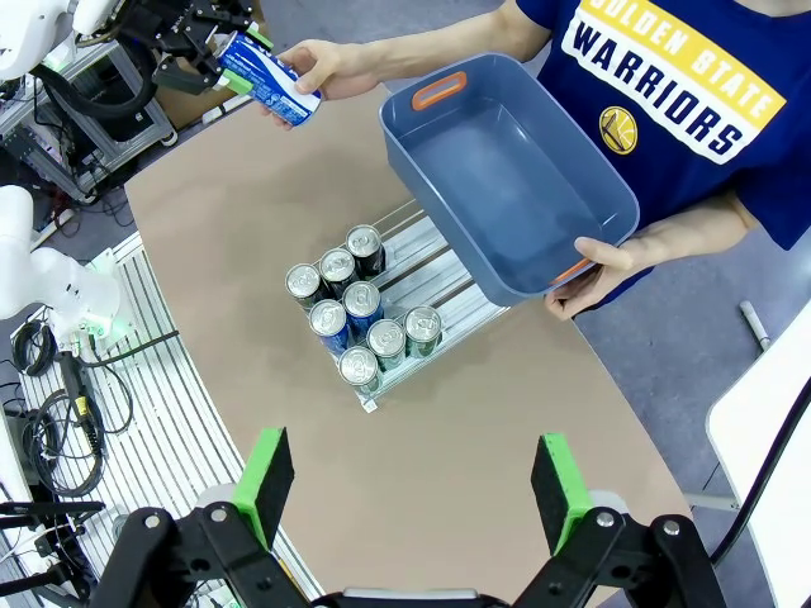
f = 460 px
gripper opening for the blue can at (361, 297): 4.5 cm
